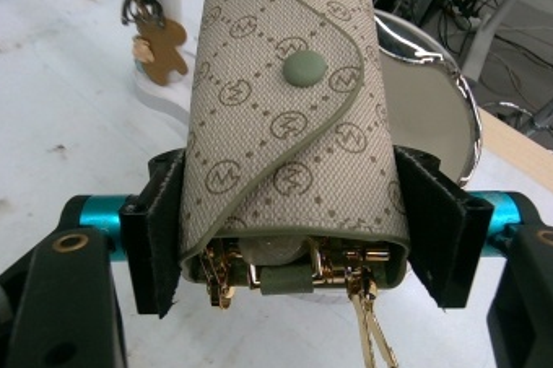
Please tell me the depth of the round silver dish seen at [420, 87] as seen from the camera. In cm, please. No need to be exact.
Its depth is about 17 centimeters.
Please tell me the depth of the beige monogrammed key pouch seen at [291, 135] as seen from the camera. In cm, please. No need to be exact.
Its depth is about 9 centimeters.
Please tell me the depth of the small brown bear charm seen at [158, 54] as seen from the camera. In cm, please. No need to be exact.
Its depth is about 24 centimeters.
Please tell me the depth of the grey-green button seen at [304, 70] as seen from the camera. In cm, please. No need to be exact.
Its depth is about 9 centimeters.
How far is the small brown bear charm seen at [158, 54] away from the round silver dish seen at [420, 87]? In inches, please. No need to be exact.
That's roughly 7 inches.
